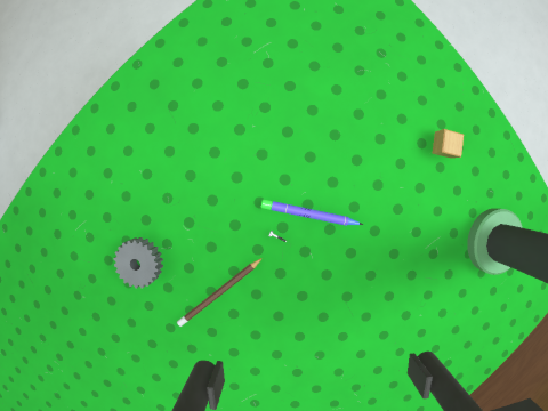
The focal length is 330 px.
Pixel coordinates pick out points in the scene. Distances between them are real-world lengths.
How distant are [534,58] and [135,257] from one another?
1.780m

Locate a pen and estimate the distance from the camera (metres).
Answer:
[308,212], 0.375 metres

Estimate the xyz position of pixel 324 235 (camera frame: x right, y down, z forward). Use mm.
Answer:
(60, 36, 388)

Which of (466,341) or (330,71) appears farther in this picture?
(466,341)

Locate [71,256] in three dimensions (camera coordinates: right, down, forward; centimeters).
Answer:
(-27.5, 6.8, 39.2)

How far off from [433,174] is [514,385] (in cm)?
44.4

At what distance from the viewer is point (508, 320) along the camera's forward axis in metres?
0.397

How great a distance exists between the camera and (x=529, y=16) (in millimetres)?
1126

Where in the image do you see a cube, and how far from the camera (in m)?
(448, 144), 0.350 m

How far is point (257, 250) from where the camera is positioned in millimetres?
389

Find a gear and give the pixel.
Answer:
[133,267]

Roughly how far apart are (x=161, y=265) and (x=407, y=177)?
31.7 cm

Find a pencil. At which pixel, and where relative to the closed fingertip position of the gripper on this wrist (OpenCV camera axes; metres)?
[217, 292], offset (-0.083, 0.045, 0.278)

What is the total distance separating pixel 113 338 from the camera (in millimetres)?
400

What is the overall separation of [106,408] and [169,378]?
0.463 feet

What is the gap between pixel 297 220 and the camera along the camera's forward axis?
387mm

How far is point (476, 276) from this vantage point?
1.284 feet

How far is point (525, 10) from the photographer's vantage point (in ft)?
3.687

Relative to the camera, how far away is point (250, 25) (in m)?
0.369
